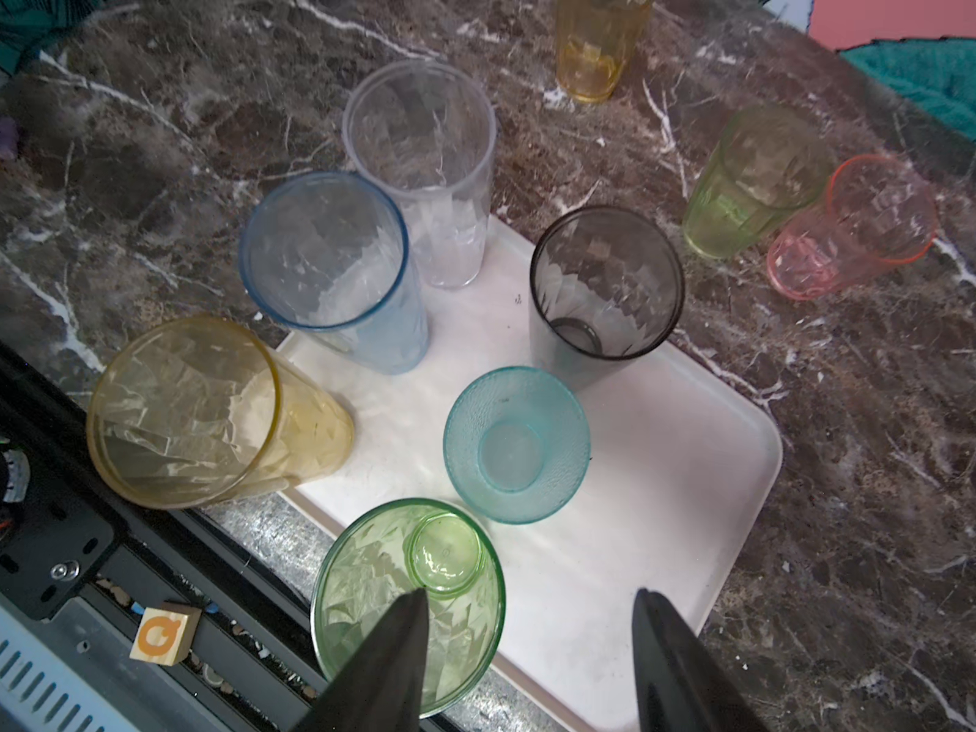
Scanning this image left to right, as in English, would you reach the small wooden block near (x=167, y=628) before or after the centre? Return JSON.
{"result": "before"}
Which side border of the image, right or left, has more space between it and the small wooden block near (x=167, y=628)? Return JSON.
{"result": "right"}
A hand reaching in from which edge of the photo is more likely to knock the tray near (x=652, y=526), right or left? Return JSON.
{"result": "right"}
